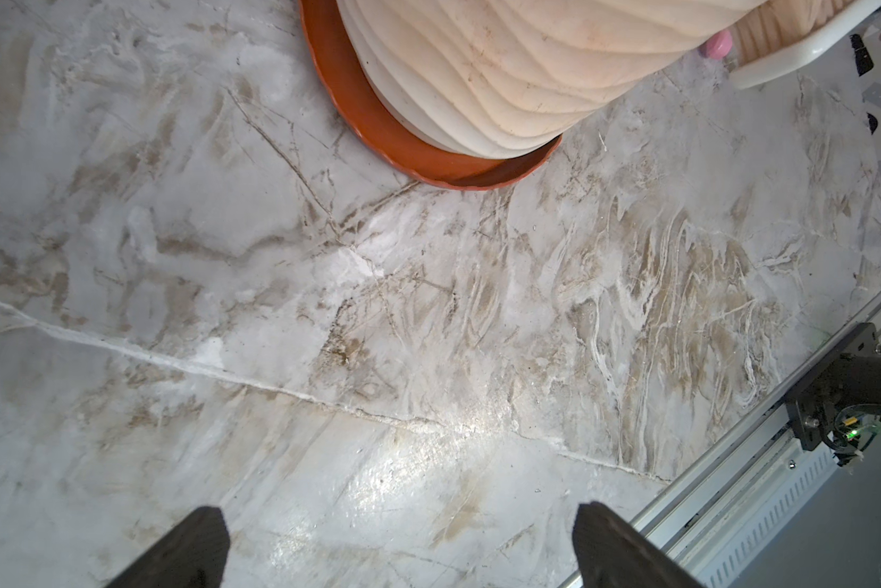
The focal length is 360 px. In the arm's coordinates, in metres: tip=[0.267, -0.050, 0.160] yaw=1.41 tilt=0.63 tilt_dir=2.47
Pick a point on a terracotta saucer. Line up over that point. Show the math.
Terracotta saucer: at (378, 132)
Spot straight below the gripper: (326, 417)
Gap right in the picture ≈ 0.030 m
Gap up in the picture ≈ 0.176 m
Picture right, in the arm's axes = (cos(yaw), sin(yaw)) = (cos(1.41), sin(1.41)) = (0.160, 0.987)
Picture up, in the arm's axes = (-sin(yaw), cos(yaw)) = (-0.987, 0.160)
Move = gap right * picture right + gap up * picture up = 0.030 * (0.160, 0.987) + 0.176 * (-0.987, 0.160) = (-0.169, 0.058) m
Goal = tip + move = (0.267, -0.050) + (-0.169, 0.058) = (0.098, 0.008) m
Length of the move = sqrt((-0.169)^2 + 0.058^2) = 0.179 m
Lined up to begin with (within 0.02 m)? 0.179 >= 0.02, so no
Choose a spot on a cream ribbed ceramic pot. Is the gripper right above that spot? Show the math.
Cream ribbed ceramic pot: at (506, 60)
Spot straight below the gripper: (326, 417)
Gap right in the picture ≈ 0.062 m
Gap up in the picture ≈ 0.161 m
Picture right, in the arm's axes = (cos(yaw), sin(yaw)) = (cos(1.41), sin(1.41)) = (0.160, 0.987)
Picture up, in the arm's axes = (-sin(yaw), cos(yaw)) = (-0.987, 0.160)
Move = gap right * picture right + gap up * picture up = 0.062 * (0.160, 0.987) + 0.161 * (-0.987, 0.160) = (-0.149, 0.087) m
Goal = tip + move = (0.267, -0.050) + (-0.149, 0.087) = (0.118, 0.037) m
Length of the move = sqrt((-0.149)^2 + 0.087^2) = 0.173 m
Lined up (within 0.02 m)? 0.173 >= 0.02, so no
